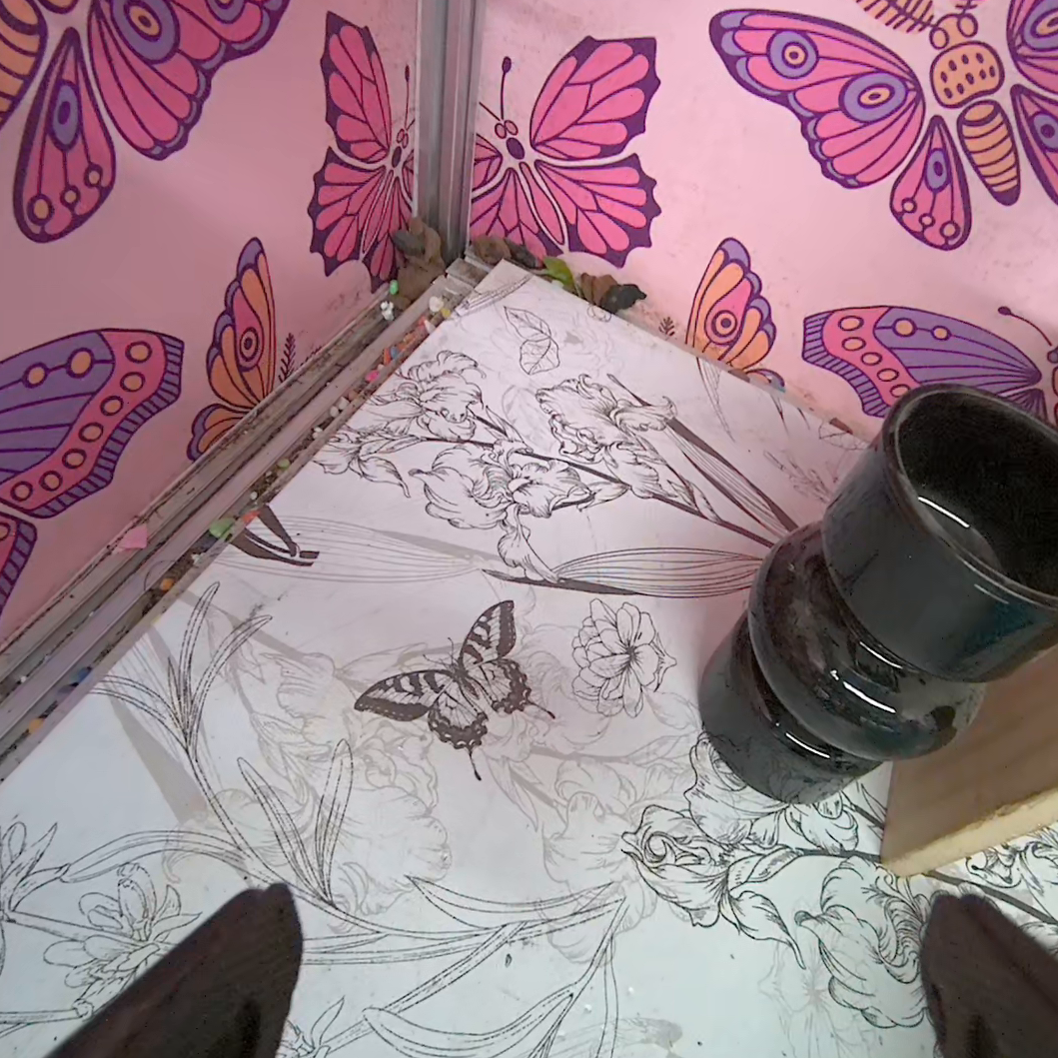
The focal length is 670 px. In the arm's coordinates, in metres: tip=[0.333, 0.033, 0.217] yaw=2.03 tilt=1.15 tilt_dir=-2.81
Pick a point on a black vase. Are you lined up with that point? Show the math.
Black vase: pixel (825, 653)
Spot straight below the gripper: (470, 1045)
Gap right in the image ≈ 0.110 m
Gap up in the image ≈ 0.111 m
Image right, in the arm's axes = (cos(yaw), sin(yaw)) = (cos(2.03), sin(2.03)) = (-0.443, 0.896)
Image up, in the arm's axes = (-sin(yaw), cos(yaw)) = (-0.896, -0.443)
Move = gap right · image right + gap up · image up = 0.110 · (-0.443, 0.896) + 0.111 · (-0.896, -0.443) = (-0.148, 0.049) m
New position = tip + move = (0.333, 0.033) + (-0.148, 0.049) = (0.185, 0.082) m
Length of the move = √((-0.148)² + 0.049²) = 0.156 m
Lined up (within 0.02 m)? 0.156 ≥ 0.02, so no
